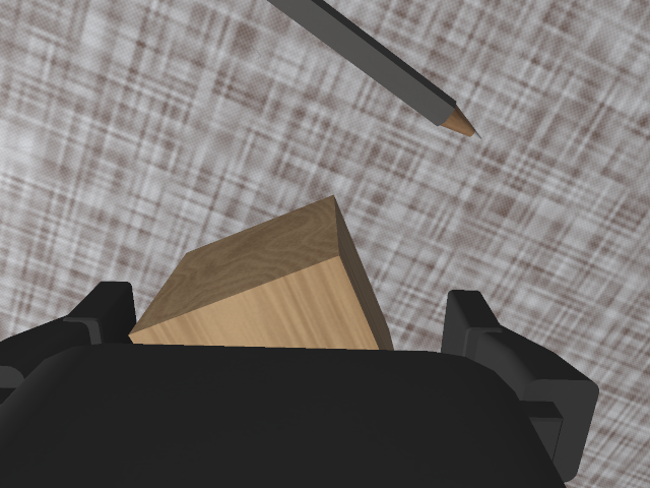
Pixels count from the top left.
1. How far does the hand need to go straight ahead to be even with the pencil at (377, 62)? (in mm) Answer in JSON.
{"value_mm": 32}
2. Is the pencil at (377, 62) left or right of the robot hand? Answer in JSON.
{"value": "right"}
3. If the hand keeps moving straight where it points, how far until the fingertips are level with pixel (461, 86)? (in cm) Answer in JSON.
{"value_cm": 4.1}
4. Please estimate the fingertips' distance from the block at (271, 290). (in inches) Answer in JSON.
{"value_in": 1.1}
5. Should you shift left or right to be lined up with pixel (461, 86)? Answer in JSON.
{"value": "right"}
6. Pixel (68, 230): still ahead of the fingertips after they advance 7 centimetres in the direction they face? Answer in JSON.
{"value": false}
